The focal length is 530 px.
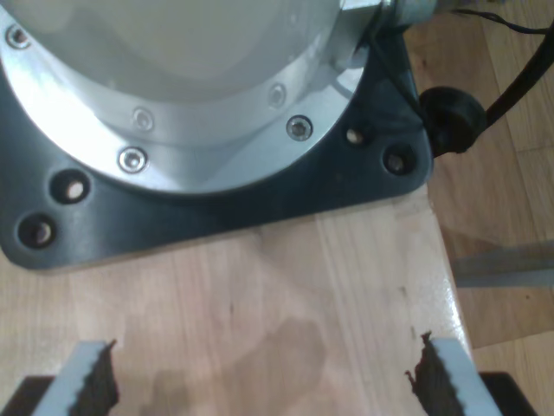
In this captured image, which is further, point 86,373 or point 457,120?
point 457,120

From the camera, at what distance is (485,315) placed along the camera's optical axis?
1.036 m

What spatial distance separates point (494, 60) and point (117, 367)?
3.658 ft

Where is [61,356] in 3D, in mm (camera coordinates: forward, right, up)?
(171, -70, -46)

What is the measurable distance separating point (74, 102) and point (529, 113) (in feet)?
3.618

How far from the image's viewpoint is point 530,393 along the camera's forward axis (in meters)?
1.025

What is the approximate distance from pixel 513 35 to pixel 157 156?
3.738 ft

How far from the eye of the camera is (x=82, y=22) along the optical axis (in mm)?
106

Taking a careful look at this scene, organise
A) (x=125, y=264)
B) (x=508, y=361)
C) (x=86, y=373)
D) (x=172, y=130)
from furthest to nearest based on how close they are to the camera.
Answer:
(x=508, y=361) > (x=125, y=264) > (x=172, y=130) > (x=86, y=373)

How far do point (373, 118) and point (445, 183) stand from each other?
924 mm

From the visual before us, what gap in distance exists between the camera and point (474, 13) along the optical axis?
43.68 inches

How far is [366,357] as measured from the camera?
180mm

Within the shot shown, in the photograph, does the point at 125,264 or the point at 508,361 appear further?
the point at 508,361

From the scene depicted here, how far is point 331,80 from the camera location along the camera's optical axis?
0.562 feet

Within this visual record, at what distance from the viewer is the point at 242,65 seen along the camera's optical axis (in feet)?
0.415

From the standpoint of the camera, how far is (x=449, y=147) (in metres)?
0.190

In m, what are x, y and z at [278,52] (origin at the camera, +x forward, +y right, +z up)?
(0.129, 0.000, 0.039)

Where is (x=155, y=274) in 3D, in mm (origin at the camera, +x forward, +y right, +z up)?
(177, -41, -21)

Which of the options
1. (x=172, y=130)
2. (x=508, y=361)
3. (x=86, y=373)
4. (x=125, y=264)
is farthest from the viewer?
(x=508, y=361)

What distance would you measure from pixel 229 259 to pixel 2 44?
9.9 cm

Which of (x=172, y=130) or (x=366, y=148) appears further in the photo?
(x=366, y=148)

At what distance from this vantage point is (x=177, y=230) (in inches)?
6.86
